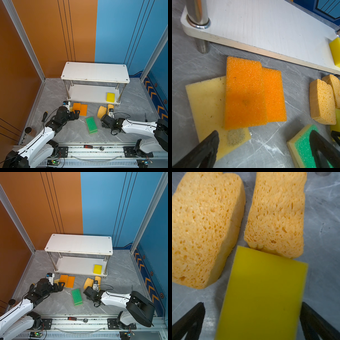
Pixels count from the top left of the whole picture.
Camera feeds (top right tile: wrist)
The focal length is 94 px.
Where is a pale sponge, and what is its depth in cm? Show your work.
Location: (206, 104)
Endpoints: (200, 82), (231, 151)
Apparent span = sqrt((231 - 200)^2 + (151 - 82)^2) = 76 px
Actual span ≈ 11.4 cm
Distance = focal length * actual span / apparent span = 94 * 11.4 / 76 = 14.1 cm
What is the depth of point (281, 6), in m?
0.27
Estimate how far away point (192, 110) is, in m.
0.14
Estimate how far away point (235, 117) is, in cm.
14.2
